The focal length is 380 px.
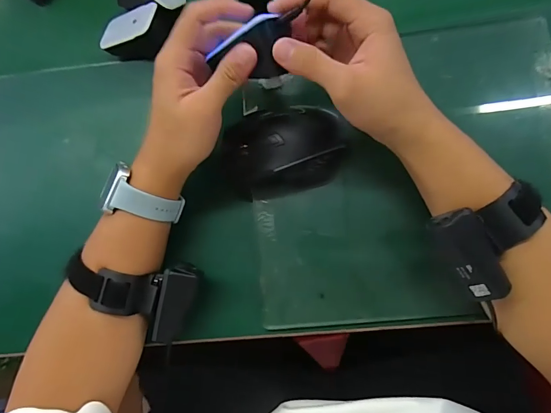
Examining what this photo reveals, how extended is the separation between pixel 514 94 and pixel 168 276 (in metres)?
0.360

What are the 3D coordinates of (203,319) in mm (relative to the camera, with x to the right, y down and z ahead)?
(-70, 110, 374)

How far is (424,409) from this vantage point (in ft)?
1.224

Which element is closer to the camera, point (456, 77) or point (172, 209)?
point (172, 209)

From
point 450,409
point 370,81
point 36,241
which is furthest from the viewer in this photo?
point 36,241

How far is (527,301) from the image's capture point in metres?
0.291

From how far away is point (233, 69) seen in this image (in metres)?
0.282

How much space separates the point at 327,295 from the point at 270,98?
204 mm

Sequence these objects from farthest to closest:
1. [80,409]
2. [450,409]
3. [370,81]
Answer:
[450,409] → [80,409] → [370,81]

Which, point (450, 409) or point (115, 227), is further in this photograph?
point (450, 409)

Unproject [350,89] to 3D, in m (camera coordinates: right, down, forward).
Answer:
(0.053, -0.082, 0.269)

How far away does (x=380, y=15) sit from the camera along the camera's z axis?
27.3cm

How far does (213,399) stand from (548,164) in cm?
57.5

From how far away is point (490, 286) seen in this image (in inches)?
10.68

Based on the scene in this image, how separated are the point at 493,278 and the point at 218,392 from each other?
20.14 inches

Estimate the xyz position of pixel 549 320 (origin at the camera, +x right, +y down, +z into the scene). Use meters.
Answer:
(0.203, 0.084, 0.282)

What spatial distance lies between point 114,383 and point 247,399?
0.365m

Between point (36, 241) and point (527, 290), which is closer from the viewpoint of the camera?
point (527, 290)

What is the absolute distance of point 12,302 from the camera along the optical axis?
0.406 metres

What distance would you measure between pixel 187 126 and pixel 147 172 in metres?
0.056

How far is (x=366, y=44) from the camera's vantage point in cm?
27.8

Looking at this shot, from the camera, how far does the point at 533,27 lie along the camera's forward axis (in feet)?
1.192

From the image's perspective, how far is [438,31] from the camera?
1.240 ft
